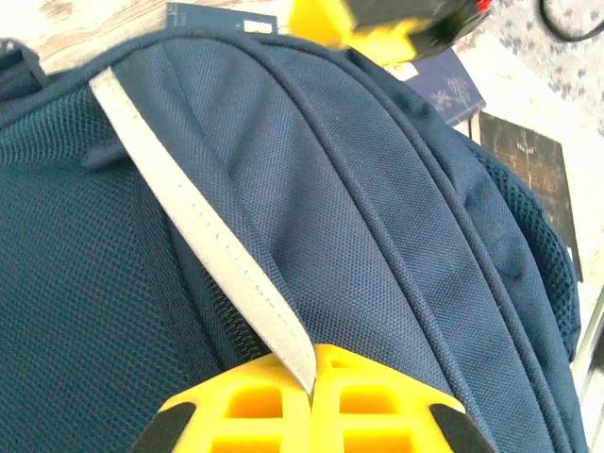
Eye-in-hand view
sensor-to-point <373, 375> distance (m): 0.073
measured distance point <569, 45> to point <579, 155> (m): 0.197
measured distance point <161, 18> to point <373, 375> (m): 0.464
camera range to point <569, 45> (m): 0.601
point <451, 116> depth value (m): 0.489
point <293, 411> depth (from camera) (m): 0.062
